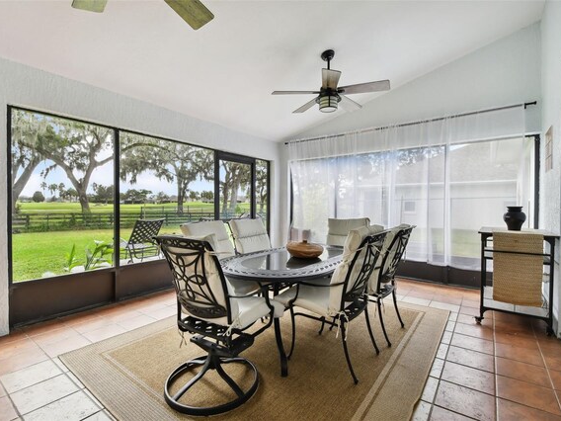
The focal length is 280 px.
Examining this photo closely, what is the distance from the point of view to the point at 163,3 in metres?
2.21

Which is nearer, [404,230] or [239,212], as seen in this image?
[404,230]

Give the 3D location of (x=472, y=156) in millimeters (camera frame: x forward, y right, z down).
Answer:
(3904, 2643, -743)

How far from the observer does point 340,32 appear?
299 cm

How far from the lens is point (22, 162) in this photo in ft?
8.76

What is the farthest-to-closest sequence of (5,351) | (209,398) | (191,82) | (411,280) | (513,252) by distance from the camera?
1. (411,280)
2. (191,82)
3. (513,252)
4. (5,351)
5. (209,398)

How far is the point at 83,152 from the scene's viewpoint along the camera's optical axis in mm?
3099

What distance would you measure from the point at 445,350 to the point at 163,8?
3645 mm

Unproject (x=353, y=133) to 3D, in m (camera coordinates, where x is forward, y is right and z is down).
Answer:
(4.88, 1.26, -1.33)

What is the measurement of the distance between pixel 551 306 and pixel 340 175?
3186 millimetres

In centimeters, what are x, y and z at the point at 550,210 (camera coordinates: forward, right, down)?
(294, 278, 0)

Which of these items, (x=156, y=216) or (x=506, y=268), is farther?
(x=156, y=216)

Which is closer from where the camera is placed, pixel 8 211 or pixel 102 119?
pixel 8 211

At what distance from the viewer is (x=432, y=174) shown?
4192mm

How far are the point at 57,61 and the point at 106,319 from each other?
254 cm

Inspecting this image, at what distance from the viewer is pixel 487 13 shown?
3.20 metres

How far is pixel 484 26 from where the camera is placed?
342cm

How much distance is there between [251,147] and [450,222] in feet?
11.2

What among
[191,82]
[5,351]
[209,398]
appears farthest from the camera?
[191,82]

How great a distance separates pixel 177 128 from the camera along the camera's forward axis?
3818 mm

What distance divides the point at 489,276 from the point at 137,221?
189 inches

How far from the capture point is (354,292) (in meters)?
2.02

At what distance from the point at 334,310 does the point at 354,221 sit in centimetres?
178
